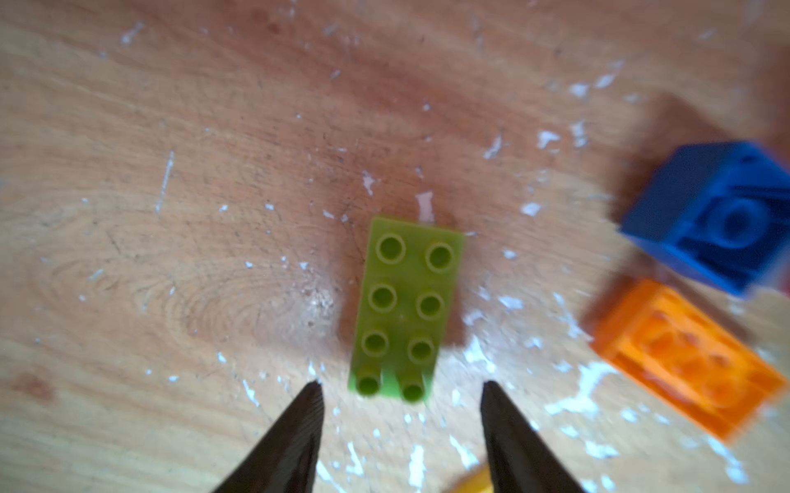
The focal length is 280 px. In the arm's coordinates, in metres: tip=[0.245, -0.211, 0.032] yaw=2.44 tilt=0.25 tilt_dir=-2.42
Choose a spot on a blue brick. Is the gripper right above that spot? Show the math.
Blue brick: at (718, 217)
Where the gripper would land: (399, 394)
Gap right in the picture ≈ 0.091 m
Gap up in the picture ≈ 0.058 m
Picture right, in the arm's axes = (cos(yaw), sin(yaw)) = (cos(2.44), sin(2.44)) = (-0.764, 0.645)
Picture up, in the arm's axes = (-sin(yaw), cos(yaw)) = (-0.645, -0.764)
Move = gap right × picture right + gap up × picture up = 0.091 × (-0.764, 0.645) + 0.058 × (-0.645, -0.764) = (-0.107, 0.014) m
Goal = tip + move = (0.245, -0.211) + (-0.107, 0.014) = (0.138, -0.197) m
Distance to move = √((-0.107)² + 0.014²) = 0.108 m
Lined up (within 0.02 m)? 0.108 ≥ 0.02, so no
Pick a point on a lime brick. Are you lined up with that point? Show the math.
Lime brick: at (406, 307)
Where the gripper would land: (399, 394)
Gap right in the picture ≈ 0.003 m
Gap up in the picture ≈ 0.029 m
Picture right, in the arm's axes = (cos(yaw), sin(yaw)) = (cos(2.44), sin(2.44)) = (-0.764, 0.645)
Picture up, in the arm's axes = (-sin(yaw), cos(yaw)) = (-0.645, -0.764)
Move = gap right × picture right + gap up × picture up = 0.003 × (-0.764, 0.645) + 0.029 × (-0.645, -0.764) = (-0.021, -0.020) m
Goal = tip + move = (0.245, -0.211) + (-0.021, -0.020) = (0.224, -0.231) m
Distance to move = √((-0.021)² + (-0.020)²) = 0.029 m
Lined up (within 0.02 m)? 0.029 ≥ 0.02, so no
